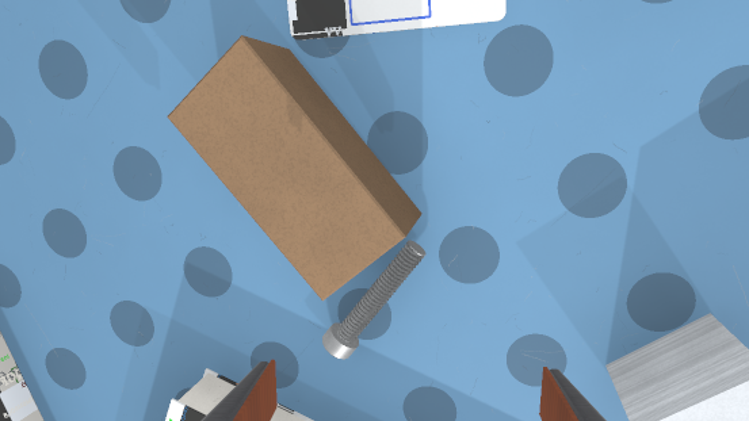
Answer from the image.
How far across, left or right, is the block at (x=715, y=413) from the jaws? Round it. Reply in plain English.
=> To be in line with the block at (x=715, y=413), the fingertips should slide 4in to the right.
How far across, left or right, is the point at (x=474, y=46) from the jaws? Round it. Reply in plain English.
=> To be in line with the point at (x=474, y=46), the fingertips should slide 1in to the right.
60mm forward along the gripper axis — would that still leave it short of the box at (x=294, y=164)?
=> No
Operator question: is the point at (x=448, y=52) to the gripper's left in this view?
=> No
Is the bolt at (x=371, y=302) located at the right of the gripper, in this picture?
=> No
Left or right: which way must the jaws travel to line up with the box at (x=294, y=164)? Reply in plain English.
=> The side of the gripper that the box at (x=294, y=164) is on is the left.
